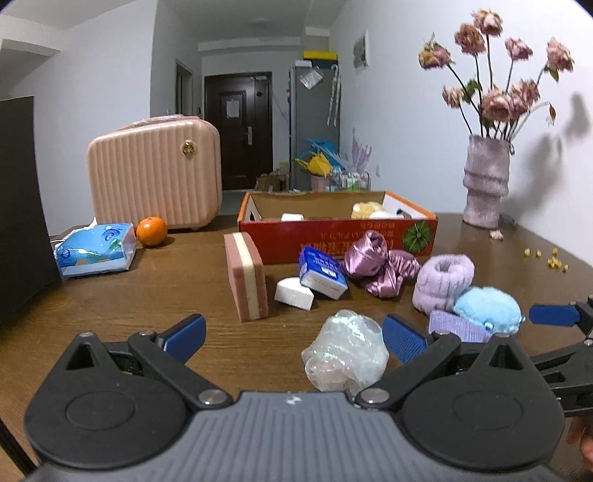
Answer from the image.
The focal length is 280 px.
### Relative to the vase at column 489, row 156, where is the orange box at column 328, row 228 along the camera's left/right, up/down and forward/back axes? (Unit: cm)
43.2 centimeters left, 19.8 centimeters down, 13.0 centimeters back

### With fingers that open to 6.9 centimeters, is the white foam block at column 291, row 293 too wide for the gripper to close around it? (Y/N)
N

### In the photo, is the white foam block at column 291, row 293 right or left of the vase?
left

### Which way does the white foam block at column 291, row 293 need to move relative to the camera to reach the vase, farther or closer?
farther

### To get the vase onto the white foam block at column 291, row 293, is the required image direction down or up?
down

